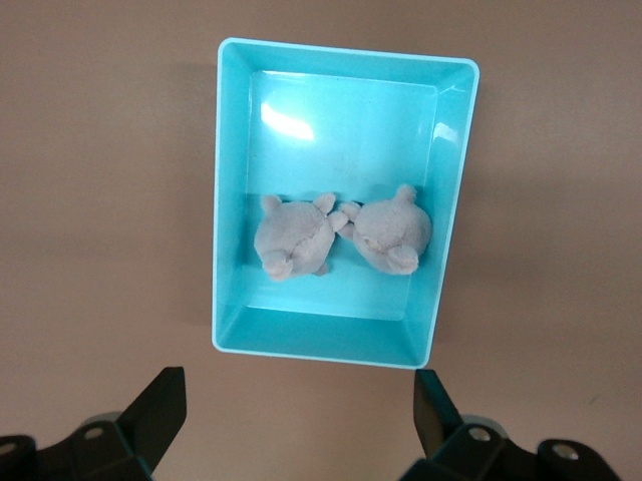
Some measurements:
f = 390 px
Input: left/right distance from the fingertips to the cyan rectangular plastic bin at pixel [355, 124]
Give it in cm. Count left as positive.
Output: -4.7
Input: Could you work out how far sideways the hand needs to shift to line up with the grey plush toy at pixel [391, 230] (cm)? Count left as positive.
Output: -8.4
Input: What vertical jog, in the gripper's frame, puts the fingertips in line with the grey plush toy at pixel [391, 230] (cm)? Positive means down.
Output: -5.4
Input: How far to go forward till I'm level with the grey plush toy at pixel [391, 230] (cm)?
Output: 26.9
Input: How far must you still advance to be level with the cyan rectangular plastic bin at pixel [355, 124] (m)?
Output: 0.317
